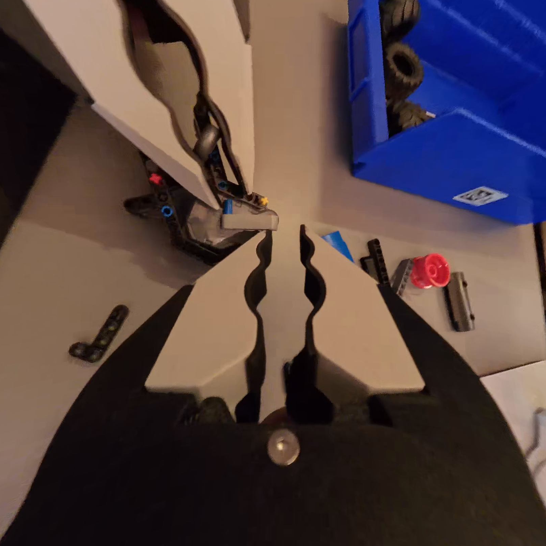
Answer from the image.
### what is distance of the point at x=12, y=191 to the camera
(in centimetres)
14.5 centimetres.

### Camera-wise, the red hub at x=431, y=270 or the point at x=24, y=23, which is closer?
The point at x=24, y=23.

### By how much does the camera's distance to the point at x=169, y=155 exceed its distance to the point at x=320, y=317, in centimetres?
3.5 centimetres.

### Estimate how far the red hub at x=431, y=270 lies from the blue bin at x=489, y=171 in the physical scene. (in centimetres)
9.2 centimetres.

